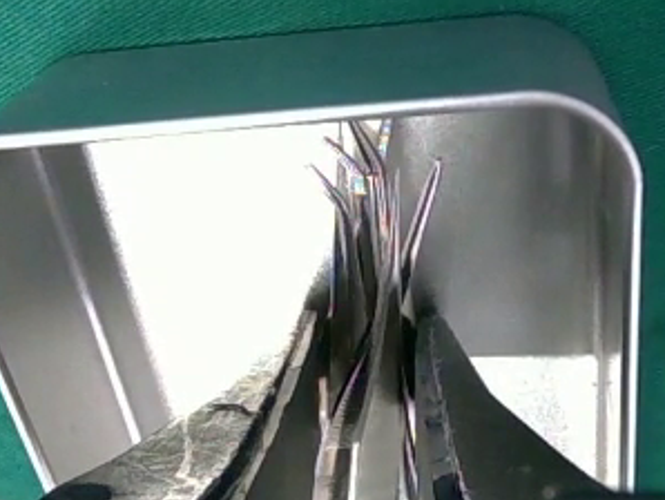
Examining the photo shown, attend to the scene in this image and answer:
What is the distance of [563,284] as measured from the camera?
0.462 feet

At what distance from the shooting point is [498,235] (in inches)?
5.40

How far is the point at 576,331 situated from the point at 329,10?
0.067 metres

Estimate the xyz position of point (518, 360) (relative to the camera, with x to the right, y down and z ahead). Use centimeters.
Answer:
(3.2, 1.9, 15.0)

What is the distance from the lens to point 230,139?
0.134 metres

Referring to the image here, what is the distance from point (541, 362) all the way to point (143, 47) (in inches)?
3.25

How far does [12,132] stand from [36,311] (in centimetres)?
4.0

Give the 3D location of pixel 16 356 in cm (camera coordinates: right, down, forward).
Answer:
(-4.6, 1.5, 13.2)

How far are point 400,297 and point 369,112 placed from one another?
1.91 inches

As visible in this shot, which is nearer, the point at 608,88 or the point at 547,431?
the point at 608,88

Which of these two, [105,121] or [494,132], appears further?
[494,132]

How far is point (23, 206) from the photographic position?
5.29 inches

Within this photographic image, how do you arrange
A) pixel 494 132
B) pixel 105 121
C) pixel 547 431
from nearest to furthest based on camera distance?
1. pixel 105 121
2. pixel 494 132
3. pixel 547 431

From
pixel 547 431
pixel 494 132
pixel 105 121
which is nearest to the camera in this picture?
pixel 105 121

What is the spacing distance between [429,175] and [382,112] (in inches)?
1.36

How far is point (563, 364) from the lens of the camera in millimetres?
149

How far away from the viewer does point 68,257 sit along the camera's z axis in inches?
5.81

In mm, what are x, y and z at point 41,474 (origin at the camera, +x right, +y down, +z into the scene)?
(-43, 34, 136)

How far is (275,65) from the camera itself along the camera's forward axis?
0.115 m

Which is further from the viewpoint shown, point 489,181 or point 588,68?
point 489,181

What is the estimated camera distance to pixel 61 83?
0.397ft

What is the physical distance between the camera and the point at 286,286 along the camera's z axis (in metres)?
0.147

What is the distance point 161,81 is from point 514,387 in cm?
8.0
